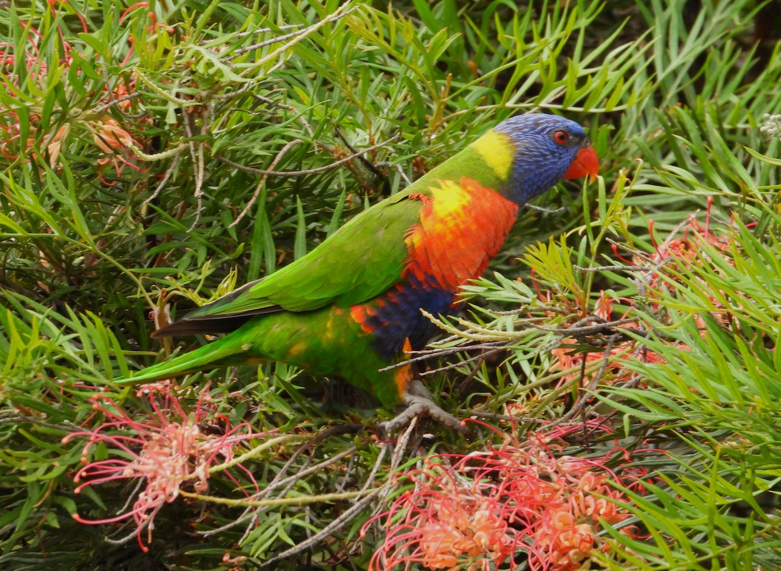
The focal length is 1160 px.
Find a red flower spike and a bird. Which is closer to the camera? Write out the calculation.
Red flower spike: at (156, 452), depth ≈ 48.4 cm
Bird: at (386, 269), depth ≈ 63.1 cm
Compare the depths: 48.4 < 63.1
Closer to the camera: red flower spike
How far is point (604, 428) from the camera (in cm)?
52.0
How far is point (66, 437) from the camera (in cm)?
47.8
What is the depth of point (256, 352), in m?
0.602
